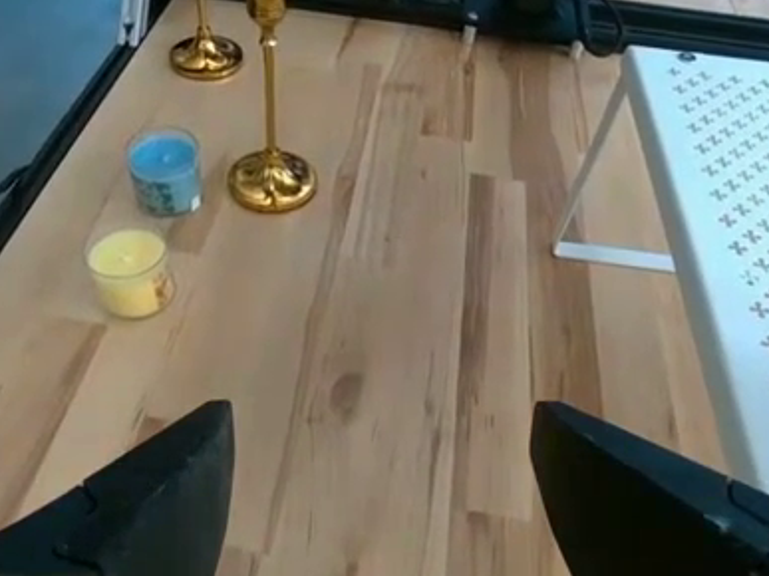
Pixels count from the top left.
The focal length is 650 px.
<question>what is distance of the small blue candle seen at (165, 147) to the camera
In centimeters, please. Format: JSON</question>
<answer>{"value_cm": 46.0}</answer>
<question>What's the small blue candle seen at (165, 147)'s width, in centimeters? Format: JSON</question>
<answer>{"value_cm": 4.6}</answer>
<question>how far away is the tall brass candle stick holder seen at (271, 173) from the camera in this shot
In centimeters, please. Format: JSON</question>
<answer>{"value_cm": 47.9}</answer>
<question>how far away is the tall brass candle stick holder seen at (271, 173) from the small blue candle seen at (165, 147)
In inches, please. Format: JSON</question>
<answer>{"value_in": 3.0}</answer>
